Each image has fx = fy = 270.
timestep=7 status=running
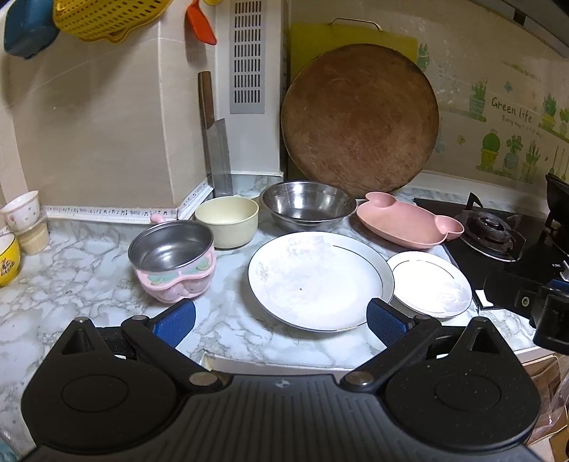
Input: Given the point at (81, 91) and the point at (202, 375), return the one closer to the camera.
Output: The point at (202, 375).
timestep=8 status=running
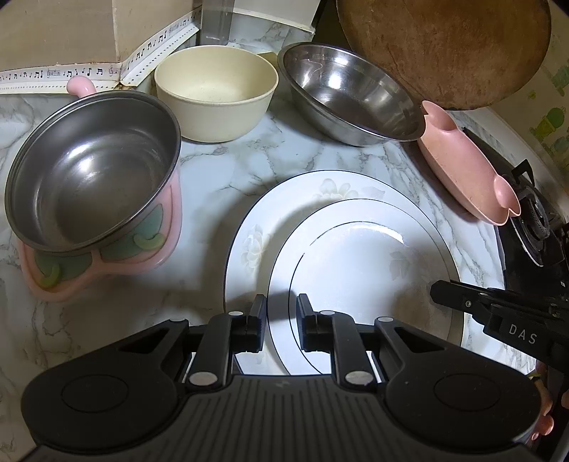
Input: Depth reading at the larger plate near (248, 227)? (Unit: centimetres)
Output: 16.5 centimetres.
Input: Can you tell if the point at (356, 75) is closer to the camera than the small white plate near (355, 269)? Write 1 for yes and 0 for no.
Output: 0
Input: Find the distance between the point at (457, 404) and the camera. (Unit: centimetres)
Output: 4.2 centimetres.
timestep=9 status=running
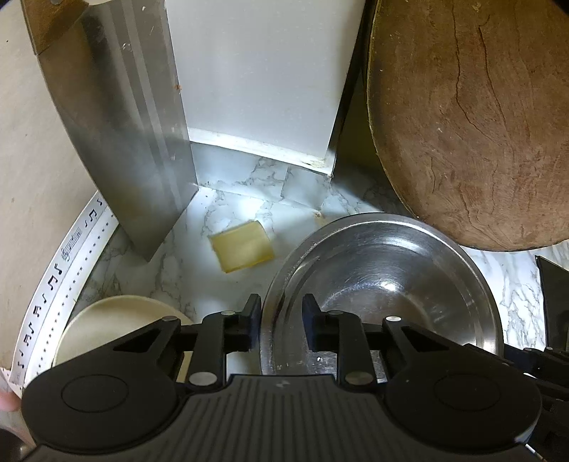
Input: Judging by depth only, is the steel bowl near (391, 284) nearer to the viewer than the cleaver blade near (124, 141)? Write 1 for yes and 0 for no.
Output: 0
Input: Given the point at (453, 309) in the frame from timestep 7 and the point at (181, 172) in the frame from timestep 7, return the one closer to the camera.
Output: The point at (453, 309) in the frame from timestep 7.
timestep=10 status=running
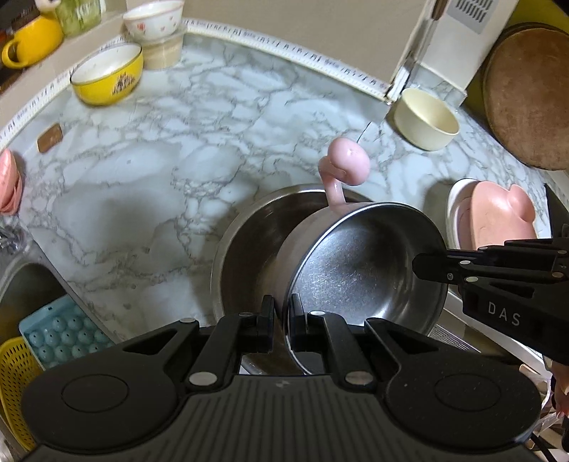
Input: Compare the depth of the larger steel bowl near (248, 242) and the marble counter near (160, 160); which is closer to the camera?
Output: The larger steel bowl.
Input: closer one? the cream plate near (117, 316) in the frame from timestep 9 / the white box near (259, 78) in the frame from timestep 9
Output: The cream plate.
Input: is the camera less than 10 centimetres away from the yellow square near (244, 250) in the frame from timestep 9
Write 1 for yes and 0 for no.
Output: 0
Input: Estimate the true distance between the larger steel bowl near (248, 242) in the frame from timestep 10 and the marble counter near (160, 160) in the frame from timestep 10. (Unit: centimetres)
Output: 18.4 centimetres.
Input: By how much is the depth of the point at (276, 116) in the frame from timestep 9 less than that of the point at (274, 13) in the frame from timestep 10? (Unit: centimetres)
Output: 11.4 centimetres.
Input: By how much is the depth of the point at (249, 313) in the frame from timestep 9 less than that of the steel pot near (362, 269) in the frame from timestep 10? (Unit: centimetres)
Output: 7.5 centimetres.
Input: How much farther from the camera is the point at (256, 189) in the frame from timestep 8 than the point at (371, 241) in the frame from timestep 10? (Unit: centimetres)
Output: 4.3 centimetres.
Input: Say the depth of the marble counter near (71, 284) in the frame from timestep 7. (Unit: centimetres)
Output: 35.4 centimetres.
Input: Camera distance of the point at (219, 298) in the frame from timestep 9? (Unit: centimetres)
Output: 20.0 centimetres.
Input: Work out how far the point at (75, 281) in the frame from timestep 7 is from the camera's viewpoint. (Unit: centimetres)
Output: 36.1 centimetres.
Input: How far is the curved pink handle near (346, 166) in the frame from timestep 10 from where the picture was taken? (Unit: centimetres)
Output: 14.3 centimetres.
